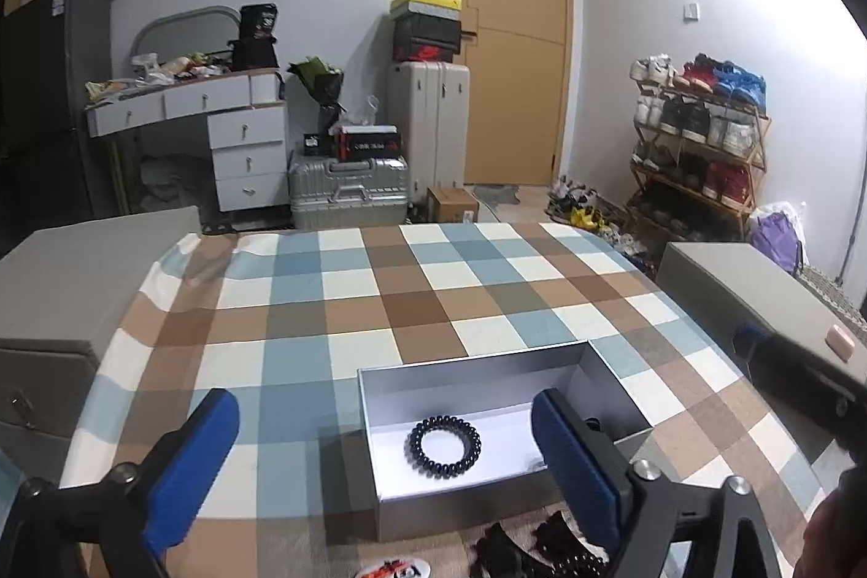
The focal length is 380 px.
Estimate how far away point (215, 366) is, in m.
0.33
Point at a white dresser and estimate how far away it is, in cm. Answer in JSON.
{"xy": [242, 105], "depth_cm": 138.1}
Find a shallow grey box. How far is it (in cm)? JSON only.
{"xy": [487, 391], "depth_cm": 27.2}
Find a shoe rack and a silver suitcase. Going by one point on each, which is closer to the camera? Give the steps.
Shoe rack: pixel (685, 144), depth ≈ 115.5 cm
Silver suitcase: pixel (334, 194), depth ≈ 144.3 cm
Compare the depths: 115.5 < 144.3
Closer: shoe rack
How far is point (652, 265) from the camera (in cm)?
132.1
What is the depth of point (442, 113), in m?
1.54
